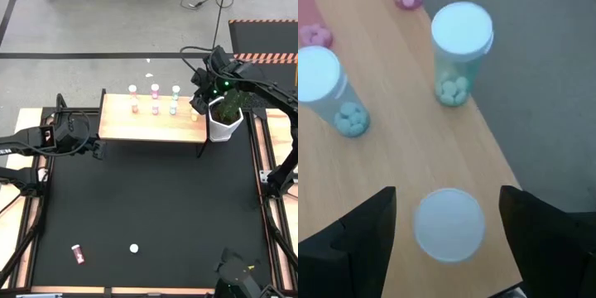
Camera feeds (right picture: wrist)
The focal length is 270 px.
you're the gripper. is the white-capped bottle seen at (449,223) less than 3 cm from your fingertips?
yes
